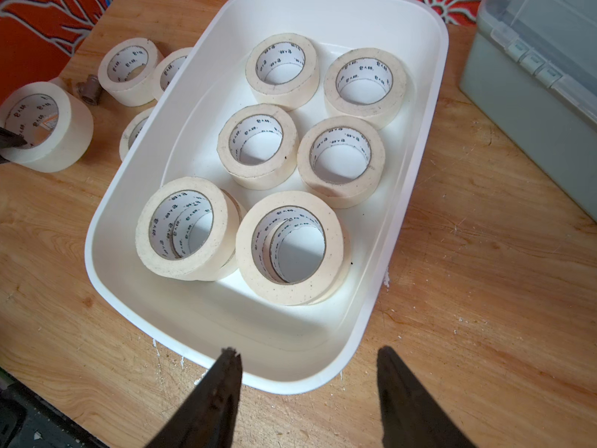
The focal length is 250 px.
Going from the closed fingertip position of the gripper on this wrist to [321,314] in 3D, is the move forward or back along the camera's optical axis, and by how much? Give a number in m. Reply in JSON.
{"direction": "forward", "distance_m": 0.214}

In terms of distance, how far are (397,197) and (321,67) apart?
27.3cm

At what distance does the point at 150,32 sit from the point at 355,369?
0.700 m

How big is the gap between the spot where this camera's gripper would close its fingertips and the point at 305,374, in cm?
14.9

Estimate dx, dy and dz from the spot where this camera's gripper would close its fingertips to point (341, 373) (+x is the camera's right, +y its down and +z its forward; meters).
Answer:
(0.046, 0.112, 0.196)

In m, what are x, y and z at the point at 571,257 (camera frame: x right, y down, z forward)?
(0.320, 0.036, 0.283)

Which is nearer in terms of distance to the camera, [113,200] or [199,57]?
[113,200]

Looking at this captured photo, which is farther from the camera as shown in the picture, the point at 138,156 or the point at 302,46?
the point at 302,46

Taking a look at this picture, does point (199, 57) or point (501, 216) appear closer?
point (501, 216)

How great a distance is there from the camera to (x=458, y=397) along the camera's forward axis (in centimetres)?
26.6

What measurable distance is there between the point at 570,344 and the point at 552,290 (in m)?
0.052

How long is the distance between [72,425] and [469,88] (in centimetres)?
67.3

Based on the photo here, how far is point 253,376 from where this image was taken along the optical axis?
224mm

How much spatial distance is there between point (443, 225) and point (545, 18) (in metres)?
0.212

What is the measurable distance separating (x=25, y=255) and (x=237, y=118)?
39.9cm

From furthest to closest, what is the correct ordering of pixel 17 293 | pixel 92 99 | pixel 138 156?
pixel 92 99 > pixel 17 293 > pixel 138 156

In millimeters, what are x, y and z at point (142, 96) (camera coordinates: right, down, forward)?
(-283, -217, 462)

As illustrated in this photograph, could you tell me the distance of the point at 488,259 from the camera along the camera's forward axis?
0.298 m

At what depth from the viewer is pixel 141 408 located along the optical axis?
1.051ft

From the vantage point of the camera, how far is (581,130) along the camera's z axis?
237mm

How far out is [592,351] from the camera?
0.839 feet

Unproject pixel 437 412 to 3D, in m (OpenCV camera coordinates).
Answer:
(0.036, 0.045, 0.064)

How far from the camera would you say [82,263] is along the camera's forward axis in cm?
39.6

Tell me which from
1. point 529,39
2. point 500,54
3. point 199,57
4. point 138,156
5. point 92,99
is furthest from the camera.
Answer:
point 92,99

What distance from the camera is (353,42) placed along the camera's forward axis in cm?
39.3

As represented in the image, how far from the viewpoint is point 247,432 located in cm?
29.2

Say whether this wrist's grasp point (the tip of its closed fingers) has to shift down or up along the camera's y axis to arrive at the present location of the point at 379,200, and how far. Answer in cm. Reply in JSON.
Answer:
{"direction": "up", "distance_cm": 7.8}
